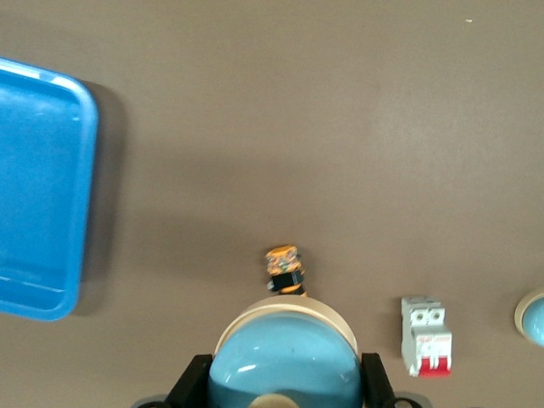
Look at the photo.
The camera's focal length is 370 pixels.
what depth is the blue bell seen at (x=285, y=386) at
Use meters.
Relative to the camera, the blue bell seen at (x=285, y=386) sits at a depth of 0.125 m.

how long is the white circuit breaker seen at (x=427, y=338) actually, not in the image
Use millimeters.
The object referred to as the white circuit breaker seen at (x=427, y=338) is roughly 82 mm long.

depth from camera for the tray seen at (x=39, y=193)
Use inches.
The tray seen at (x=39, y=193) lies at roughly 15.9 in from the camera.

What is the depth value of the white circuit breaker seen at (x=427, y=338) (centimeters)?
The white circuit breaker seen at (x=427, y=338) lies at roughly 37.3 cm from the camera.

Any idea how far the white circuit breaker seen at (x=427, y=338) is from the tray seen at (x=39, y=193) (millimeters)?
distance from the white circuit breaker seen at (x=427, y=338) to the tray seen at (x=39, y=193) is roughly 441 mm

